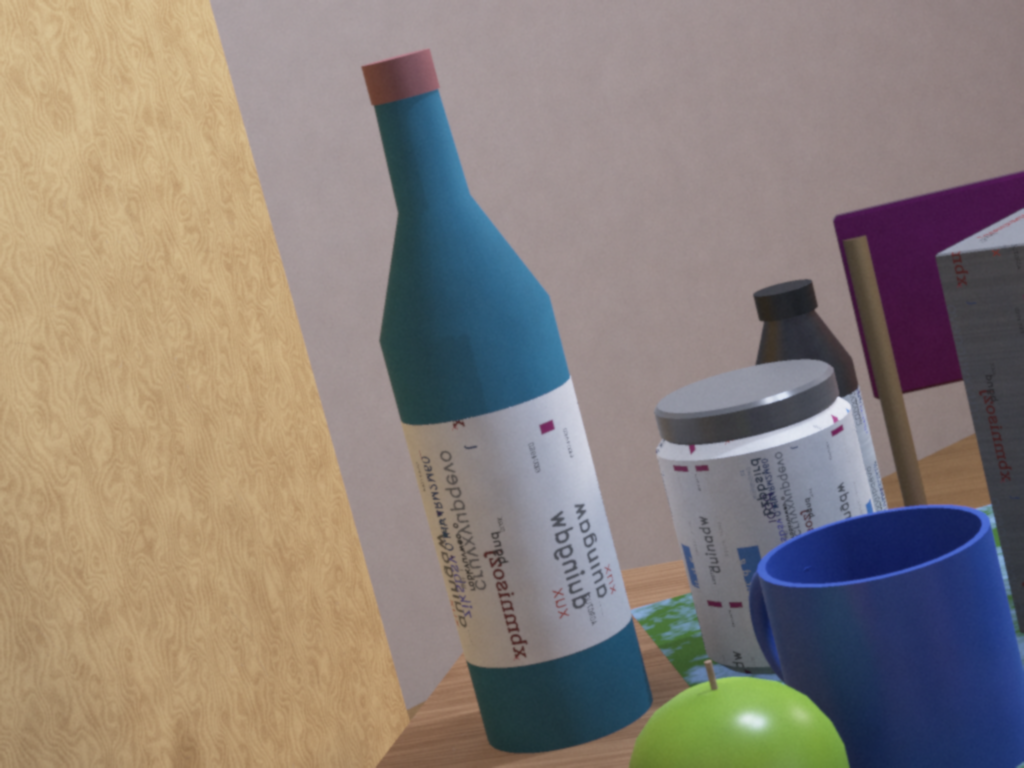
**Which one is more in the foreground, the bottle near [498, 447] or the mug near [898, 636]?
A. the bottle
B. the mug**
B.

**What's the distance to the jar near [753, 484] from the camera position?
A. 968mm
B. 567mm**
A.

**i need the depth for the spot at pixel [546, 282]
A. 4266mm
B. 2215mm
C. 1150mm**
A.

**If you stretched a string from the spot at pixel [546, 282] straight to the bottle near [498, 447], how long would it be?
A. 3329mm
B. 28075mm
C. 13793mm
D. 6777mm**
A.

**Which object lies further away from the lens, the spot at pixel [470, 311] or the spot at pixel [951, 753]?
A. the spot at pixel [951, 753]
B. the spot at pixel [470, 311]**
B.

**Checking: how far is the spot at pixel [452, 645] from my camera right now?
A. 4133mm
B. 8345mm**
A.

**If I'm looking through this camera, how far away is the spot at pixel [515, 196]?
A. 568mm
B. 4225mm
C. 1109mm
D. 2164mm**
B.

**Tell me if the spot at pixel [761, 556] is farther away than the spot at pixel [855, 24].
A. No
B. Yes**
A.

